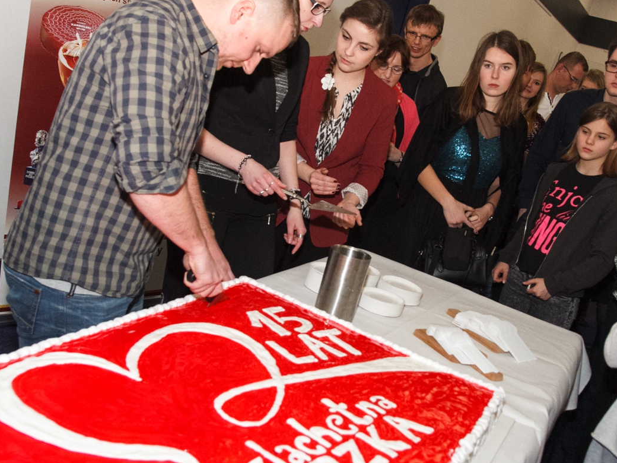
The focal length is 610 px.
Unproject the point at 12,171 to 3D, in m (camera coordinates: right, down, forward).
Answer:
(-1.32, -0.27, 2.85)

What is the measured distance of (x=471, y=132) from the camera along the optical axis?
2.75 metres

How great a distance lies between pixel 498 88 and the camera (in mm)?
2705

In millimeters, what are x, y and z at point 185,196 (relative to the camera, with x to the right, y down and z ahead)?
(-244, -69, 1246)

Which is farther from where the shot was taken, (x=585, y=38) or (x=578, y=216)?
(x=585, y=38)

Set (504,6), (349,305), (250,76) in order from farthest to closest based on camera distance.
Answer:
1. (504,6)
2. (250,76)
3. (349,305)

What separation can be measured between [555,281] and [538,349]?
621mm

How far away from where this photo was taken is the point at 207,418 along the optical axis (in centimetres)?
103

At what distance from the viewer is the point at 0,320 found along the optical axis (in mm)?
2830

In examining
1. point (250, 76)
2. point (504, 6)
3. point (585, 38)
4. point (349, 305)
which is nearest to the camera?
point (349, 305)

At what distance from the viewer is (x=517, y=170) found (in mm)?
2909

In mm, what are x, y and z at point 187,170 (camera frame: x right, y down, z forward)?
(-290, -148, 1507)

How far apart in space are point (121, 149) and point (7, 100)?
6.66 ft

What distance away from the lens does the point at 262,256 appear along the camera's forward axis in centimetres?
225

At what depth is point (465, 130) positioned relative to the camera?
109 inches

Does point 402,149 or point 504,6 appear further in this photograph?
point 504,6

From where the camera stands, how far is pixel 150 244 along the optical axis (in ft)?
4.97

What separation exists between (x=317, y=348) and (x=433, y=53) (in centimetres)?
546

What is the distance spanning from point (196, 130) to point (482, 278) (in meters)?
1.77

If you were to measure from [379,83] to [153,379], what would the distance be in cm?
184

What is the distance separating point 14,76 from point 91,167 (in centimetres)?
185

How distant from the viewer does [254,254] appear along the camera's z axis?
7.32 ft

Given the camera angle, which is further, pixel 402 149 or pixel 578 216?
pixel 402 149
